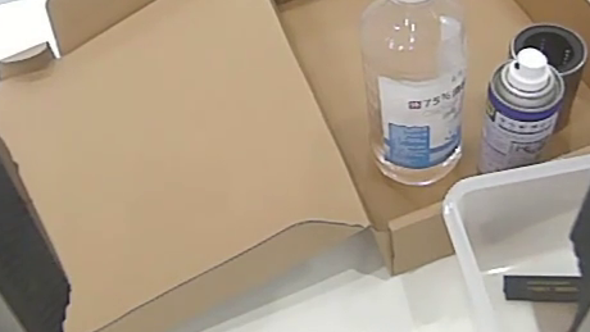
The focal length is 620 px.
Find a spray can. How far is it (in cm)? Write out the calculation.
Location: (521, 113)
Edge pixels: (488, 106), (556, 117)
Apparent size = √((556 − 488)² + (117 − 106)²) = 69 px
Actual size ≈ 4.0 cm
Depth = focal length × actual size ÷ apparent size = 620 × 4.0 ÷ 69 = 35.9 cm
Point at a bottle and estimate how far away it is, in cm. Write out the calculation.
Location: (413, 39)
Edge pixels: (365, 67), (466, 57)
Apparent size = √((466 − 365)² + (67 − 57)²) = 101 px
Actual size ≈ 6.0 cm
Depth = focal length × actual size ÷ apparent size = 620 × 6.0 ÷ 101 = 36.8 cm
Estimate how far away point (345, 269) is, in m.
0.416
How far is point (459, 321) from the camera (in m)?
0.383
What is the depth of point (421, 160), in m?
0.418
